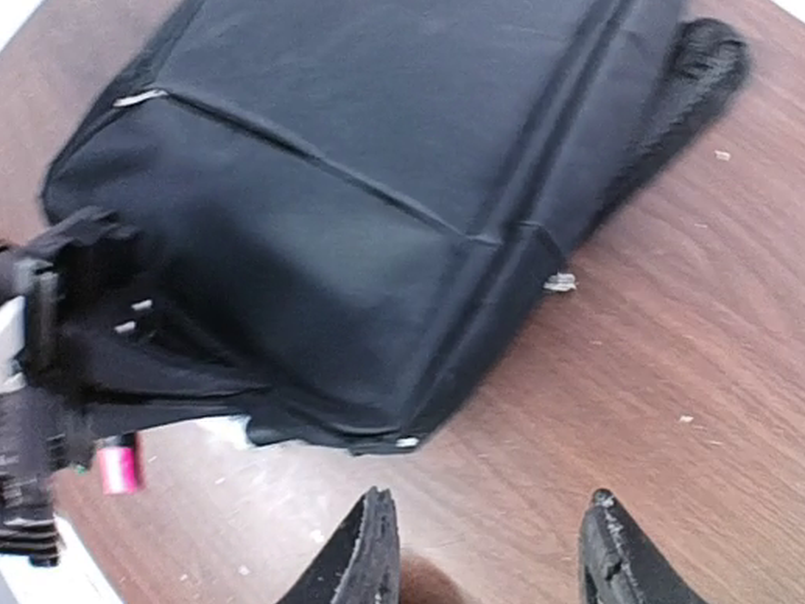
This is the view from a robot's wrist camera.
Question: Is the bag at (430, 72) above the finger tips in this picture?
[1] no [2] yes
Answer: [2] yes

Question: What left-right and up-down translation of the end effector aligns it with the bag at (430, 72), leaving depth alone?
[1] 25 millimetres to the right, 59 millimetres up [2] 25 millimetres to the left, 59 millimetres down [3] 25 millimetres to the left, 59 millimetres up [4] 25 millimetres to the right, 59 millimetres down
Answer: [3] 25 millimetres to the left, 59 millimetres up

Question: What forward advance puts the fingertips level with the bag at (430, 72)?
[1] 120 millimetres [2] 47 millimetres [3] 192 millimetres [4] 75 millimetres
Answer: [3] 192 millimetres

